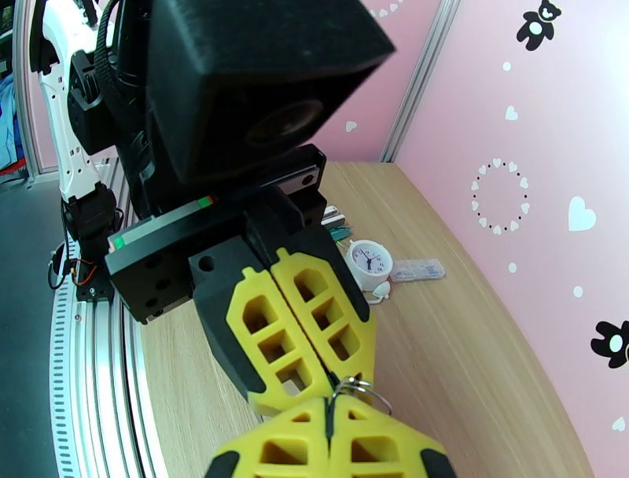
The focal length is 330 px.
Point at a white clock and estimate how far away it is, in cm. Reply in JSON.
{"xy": [369, 261], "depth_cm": 59.1}
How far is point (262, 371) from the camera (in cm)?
9.8
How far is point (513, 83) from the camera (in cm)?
57.9
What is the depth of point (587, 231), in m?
0.468
